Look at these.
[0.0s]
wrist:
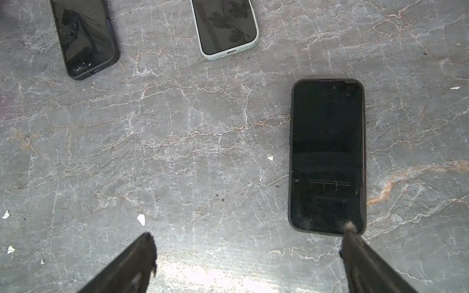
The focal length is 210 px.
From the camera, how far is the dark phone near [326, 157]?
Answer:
approx. 213 mm
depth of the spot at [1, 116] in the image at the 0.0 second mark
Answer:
approx. 312 mm
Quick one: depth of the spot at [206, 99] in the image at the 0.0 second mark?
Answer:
approx. 252 mm
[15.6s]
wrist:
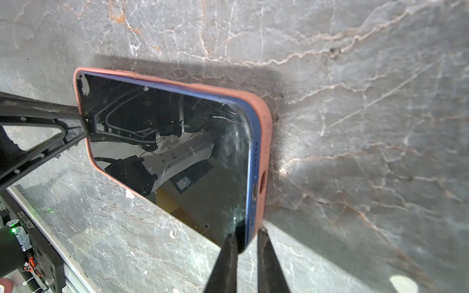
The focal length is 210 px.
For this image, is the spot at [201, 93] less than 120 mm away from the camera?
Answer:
yes
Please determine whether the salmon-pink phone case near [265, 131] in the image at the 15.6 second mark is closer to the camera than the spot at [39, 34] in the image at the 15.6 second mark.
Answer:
yes
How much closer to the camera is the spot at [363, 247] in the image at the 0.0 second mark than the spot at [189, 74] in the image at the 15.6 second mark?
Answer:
30 mm
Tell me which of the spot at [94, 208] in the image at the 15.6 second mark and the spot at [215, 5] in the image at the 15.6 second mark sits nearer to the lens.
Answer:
the spot at [215, 5] in the image at the 15.6 second mark
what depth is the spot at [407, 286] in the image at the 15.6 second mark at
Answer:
approx. 83 mm
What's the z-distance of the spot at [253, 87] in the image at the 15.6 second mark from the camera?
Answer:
approx. 93 mm
